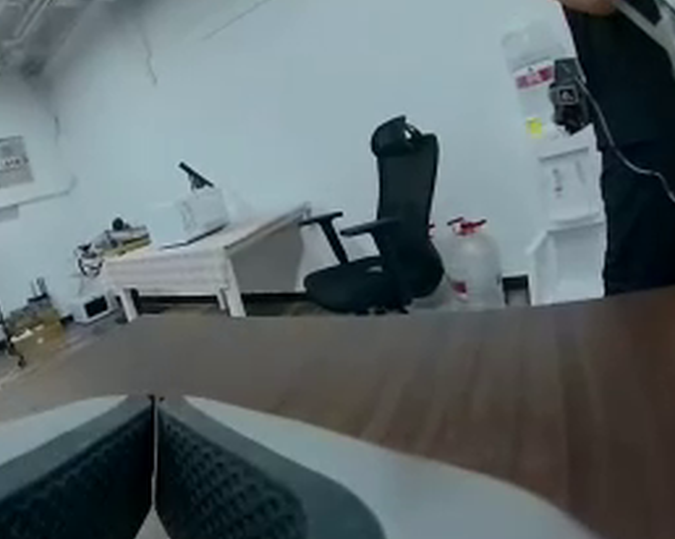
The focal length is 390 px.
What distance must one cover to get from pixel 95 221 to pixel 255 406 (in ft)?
13.40

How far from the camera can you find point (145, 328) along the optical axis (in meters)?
0.89

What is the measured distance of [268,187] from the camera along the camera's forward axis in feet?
9.03

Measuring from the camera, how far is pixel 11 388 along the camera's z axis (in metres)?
0.64

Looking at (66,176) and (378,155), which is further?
(66,176)

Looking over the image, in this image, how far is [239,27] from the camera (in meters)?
2.41

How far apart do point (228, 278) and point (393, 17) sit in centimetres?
170.3

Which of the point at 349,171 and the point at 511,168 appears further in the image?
the point at 349,171

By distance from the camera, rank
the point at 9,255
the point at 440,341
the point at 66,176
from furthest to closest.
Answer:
1. the point at 66,176
2. the point at 9,255
3. the point at 440,341

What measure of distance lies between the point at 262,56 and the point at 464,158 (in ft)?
4.65

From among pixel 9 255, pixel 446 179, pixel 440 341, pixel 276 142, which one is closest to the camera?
pixel 440 341

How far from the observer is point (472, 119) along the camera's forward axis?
84.39 inches

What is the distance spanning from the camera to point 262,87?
250.6 cm

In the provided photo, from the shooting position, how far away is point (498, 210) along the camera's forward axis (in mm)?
2254

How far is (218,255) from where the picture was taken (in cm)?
185.5

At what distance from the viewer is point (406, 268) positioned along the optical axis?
1852 millimetres

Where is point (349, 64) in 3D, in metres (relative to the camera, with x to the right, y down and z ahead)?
(0.136, -1.194, 2.266)

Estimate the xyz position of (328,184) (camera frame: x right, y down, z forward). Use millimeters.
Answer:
(-43, -536, 2578)

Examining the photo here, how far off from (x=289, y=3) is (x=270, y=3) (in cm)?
13.7

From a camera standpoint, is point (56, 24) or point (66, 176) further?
point (66, 176)

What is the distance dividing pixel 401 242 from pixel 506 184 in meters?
0.76

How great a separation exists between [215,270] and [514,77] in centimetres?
175.5

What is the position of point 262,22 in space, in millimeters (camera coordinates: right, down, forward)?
(-382, -1629, 2337)
